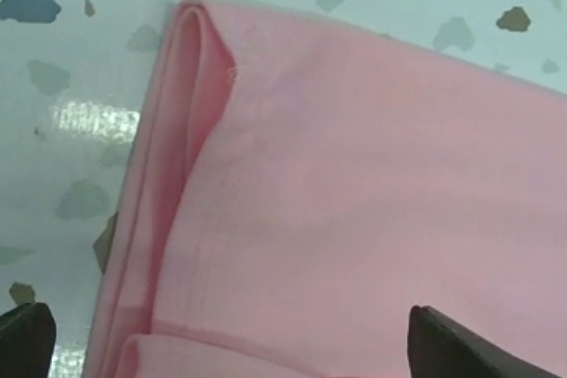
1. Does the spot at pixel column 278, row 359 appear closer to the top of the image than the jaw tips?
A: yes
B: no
B
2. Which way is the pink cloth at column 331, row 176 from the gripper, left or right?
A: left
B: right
B
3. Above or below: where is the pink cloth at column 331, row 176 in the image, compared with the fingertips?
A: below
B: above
B
